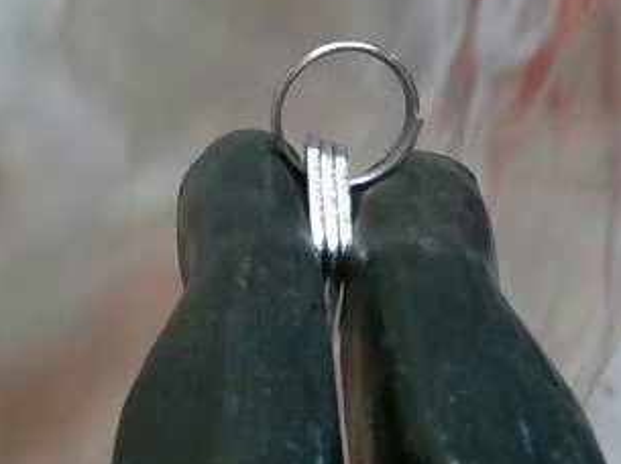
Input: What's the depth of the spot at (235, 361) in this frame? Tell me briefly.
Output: 6.3 centimetres.
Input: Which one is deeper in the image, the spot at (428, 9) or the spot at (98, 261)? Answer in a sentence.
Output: The spot at (428, 9) is deeper.
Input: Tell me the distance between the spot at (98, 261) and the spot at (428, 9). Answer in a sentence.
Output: It comes to 16.8 centimetres.
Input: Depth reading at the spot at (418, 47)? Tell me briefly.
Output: Roughly 31.4 centimetres.
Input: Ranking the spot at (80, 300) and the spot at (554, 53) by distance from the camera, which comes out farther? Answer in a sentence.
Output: The spot at (554, 53) is the more distant one.
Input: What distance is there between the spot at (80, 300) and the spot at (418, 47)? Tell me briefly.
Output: 16.7 centimetres or so.
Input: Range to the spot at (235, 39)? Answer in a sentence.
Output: It's about 23.1 centimetres away.
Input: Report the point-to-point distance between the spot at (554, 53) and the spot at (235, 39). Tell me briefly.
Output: approx 24.6 centimetres
